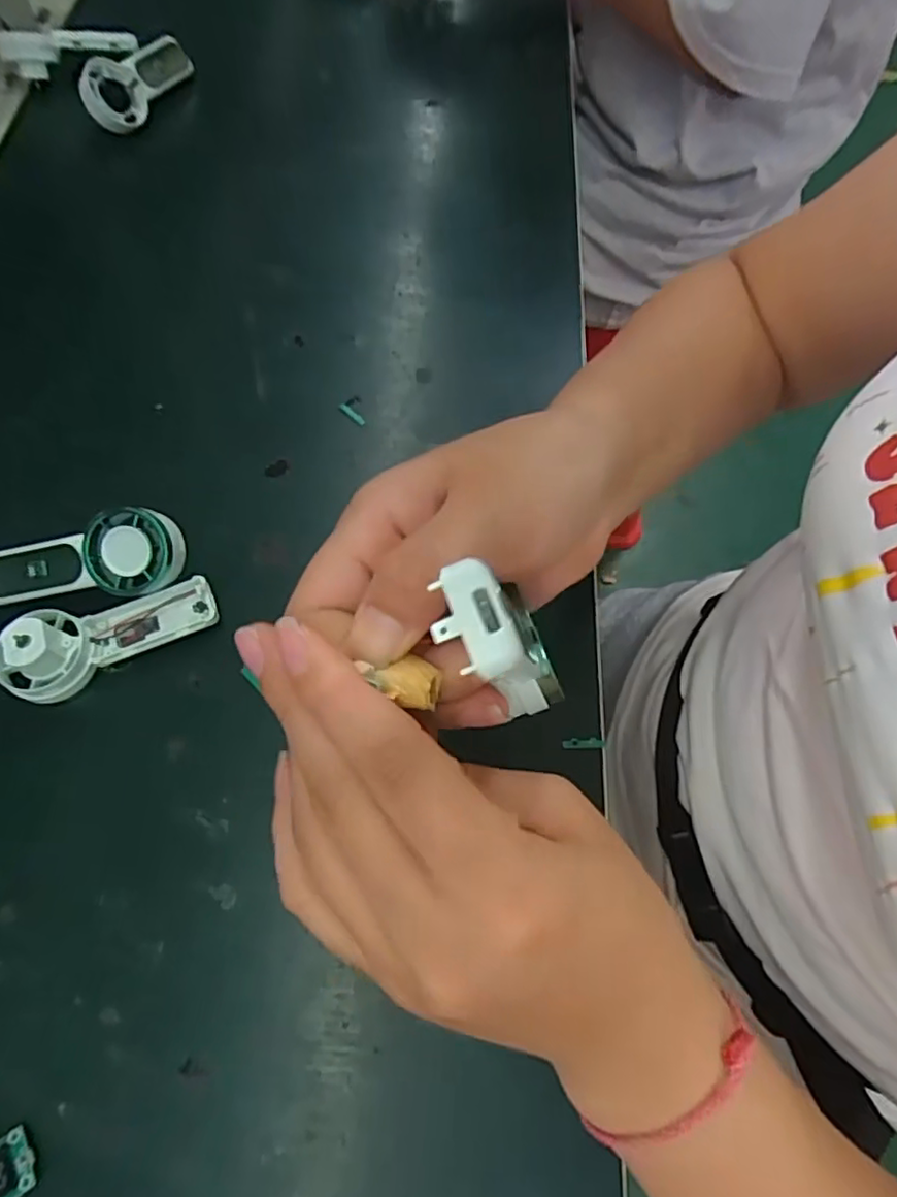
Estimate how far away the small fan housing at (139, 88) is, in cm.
46.0
